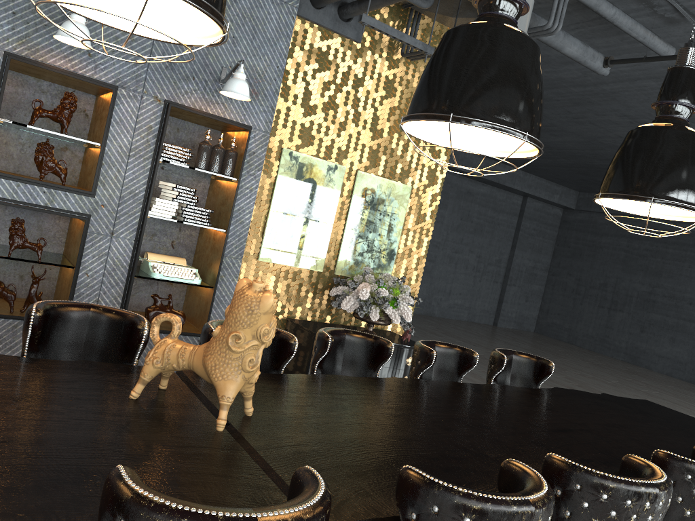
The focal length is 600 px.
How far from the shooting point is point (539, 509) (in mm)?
1567

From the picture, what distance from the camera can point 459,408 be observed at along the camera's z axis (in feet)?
10.0

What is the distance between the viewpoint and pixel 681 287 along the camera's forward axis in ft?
48.7

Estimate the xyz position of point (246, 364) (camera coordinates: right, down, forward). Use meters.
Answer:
(-0.35, 0.38, 2.06)

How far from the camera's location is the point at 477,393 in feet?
11.5

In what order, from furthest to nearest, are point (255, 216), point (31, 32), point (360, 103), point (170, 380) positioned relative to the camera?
point (360, 103) → point (255, 216) → point (31, 32) → point (170, 380)

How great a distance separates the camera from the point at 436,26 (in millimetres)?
6319

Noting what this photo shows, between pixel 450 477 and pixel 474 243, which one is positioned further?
pixel 474 243

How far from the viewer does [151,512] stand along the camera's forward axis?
3.66ft

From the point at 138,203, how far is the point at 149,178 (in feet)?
0.70

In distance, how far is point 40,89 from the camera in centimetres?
475

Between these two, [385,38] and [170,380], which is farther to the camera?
[385,38]

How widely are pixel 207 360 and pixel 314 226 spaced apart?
3846mm

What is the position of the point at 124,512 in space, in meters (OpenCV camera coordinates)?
(-0.42, 0.49, 1.14)

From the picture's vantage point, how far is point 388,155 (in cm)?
624

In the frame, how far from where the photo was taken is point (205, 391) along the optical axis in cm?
240

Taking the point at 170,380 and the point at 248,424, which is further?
the point at 170,380

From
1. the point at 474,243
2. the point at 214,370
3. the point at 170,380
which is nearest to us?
the point at 214,370

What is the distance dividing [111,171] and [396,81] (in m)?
3.02

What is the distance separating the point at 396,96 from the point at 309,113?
1032 mm

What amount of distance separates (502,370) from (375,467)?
2.33 m

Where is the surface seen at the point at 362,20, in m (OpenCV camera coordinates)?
(0.11, -1.76, 4.52)

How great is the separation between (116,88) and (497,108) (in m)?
3.25
